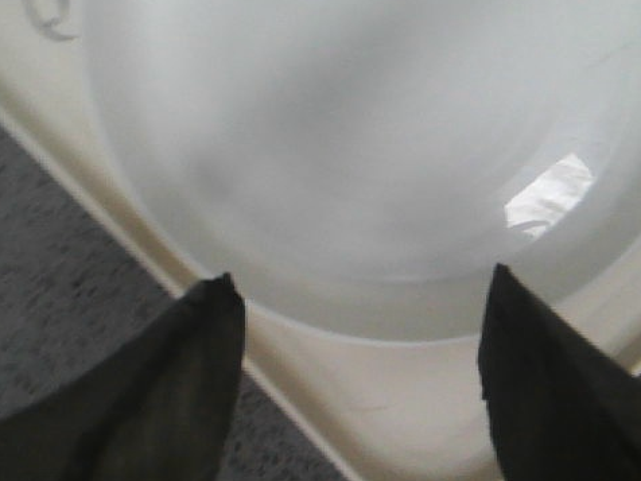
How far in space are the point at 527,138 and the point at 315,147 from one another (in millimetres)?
67

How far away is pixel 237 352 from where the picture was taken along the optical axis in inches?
5.03

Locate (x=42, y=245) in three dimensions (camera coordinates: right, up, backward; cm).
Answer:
(-9.6, -0.1, -23.7)

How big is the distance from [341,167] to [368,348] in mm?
59

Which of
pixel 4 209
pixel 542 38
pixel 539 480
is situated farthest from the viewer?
pixel 4 209

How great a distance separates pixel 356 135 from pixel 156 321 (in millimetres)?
119

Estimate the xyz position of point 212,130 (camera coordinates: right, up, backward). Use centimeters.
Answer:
(-3.6, 3.7, -21.9)

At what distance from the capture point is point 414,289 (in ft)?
0.689

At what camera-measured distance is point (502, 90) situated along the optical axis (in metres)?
0.201

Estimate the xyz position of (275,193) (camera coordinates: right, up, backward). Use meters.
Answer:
(-0.015, 0.015, -0.217)

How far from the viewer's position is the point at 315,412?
219 millimetres

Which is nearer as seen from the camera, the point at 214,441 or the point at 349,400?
the point at 214,441

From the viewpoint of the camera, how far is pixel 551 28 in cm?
19.6

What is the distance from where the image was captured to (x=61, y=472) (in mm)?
68

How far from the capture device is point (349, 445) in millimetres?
219

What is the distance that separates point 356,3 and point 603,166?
0.093 meters

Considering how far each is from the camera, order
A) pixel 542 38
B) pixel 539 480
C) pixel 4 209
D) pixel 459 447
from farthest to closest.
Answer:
1. pixel 4 209
2. pixel 459 447
3. pixel 542 38
4. pixel 539 480

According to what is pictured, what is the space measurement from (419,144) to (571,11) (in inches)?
2.43

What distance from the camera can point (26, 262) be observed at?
0.239m

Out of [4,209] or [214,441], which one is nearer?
[214,441]

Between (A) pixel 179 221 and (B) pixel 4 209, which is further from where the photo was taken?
(B) pixel 4 209

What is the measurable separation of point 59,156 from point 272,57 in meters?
0.077

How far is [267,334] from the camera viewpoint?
0.732 ft
